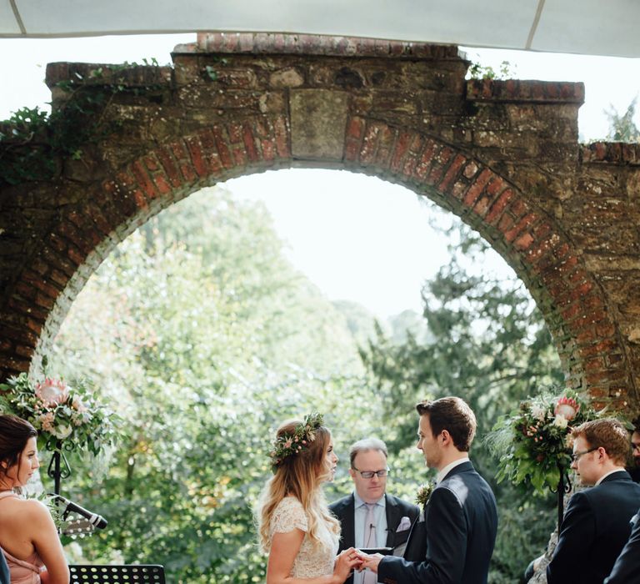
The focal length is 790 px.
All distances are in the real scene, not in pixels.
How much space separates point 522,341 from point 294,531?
7.51 metres

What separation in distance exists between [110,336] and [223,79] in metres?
6.63

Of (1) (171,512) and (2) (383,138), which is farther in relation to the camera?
(1) (171,512)

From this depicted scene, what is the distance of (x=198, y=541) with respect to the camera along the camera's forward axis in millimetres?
8820

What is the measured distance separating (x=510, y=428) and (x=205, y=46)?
9.79 ft

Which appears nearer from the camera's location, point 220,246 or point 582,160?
point 582,160

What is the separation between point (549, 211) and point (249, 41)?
217cm

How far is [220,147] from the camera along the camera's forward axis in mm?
4891

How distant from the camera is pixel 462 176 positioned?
495cm

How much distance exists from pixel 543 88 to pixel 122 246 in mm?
8852

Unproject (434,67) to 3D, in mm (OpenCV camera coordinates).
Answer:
(731, -1433, 5016)

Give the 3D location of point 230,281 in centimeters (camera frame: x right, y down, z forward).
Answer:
(-203, -24, 1786)

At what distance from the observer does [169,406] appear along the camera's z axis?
966cm

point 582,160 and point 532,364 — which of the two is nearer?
point 582,160

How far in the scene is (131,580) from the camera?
3.54 meters

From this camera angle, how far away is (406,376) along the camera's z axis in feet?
34.9

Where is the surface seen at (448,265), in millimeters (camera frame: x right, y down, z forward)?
(1761, -359, 10758)

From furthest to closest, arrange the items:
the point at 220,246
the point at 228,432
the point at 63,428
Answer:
the point at 220,246 → the point at 228,432 → the point at 63,428

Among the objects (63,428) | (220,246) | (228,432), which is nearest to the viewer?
(63,428)

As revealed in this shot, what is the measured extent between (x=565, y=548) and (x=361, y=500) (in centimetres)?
129

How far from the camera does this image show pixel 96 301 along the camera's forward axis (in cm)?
1119

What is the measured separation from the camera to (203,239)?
1838 centimetres

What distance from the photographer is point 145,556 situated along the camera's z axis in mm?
8984
